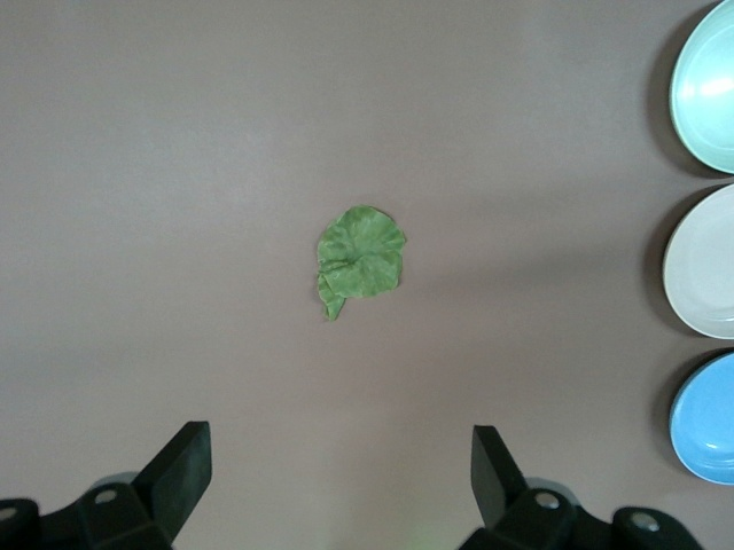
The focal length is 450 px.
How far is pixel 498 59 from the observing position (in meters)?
0.503

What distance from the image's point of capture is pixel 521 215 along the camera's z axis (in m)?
0.542

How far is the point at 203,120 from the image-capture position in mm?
512

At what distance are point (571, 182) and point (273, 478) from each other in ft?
1.810

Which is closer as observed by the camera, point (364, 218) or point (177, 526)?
point (177, 526)

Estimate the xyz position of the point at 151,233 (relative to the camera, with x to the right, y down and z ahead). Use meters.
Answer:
(-0.266, -0.057, 0.539)

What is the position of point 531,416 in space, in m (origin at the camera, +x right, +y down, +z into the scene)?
(0.218, 0.185, 0.600)

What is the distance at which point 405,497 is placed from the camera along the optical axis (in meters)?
0.625

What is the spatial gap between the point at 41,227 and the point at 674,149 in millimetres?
771

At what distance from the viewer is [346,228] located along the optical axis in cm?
53.1

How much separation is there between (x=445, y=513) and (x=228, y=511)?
30.8 centimetres

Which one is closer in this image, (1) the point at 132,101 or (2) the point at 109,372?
(1) the point at 132,101

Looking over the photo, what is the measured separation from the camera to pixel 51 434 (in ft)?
1.954

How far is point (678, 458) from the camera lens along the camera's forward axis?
617mm

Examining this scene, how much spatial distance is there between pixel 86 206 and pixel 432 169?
1.373 feet

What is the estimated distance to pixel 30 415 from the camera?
589 mm

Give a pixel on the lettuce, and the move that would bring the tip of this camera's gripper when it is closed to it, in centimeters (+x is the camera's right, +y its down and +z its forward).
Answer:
[361,259], offset (0.0, -8.7, 37.1)

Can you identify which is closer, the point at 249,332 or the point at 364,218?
the point at 364,218
